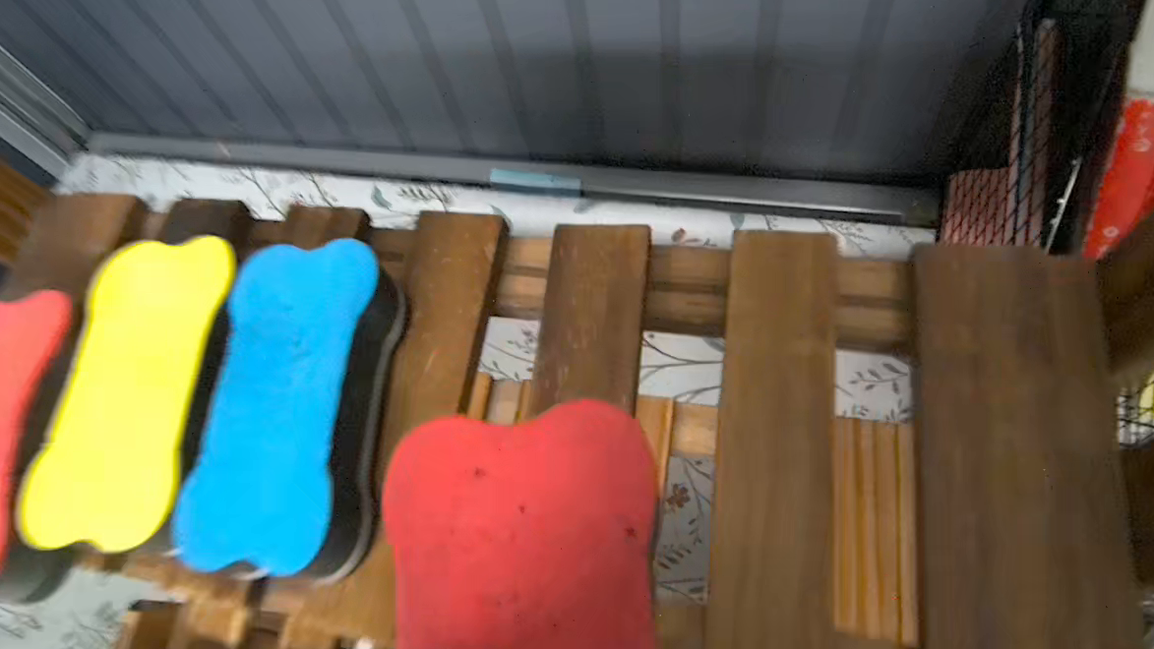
1. How broad is the blue eraser? Roughly is fine.
about 4 cm
2. Distance, the shelf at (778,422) to the blue eraser at (285,411)? Roughly is fine.
about 10 cm
3. Please estimate the real-world length of the blue eraser, taking its longest visible dimension. Roughly is fine.
about 7 cm
4. Estimate the camera's range to the blue eraser. Roughly is fine.
about 14 cm
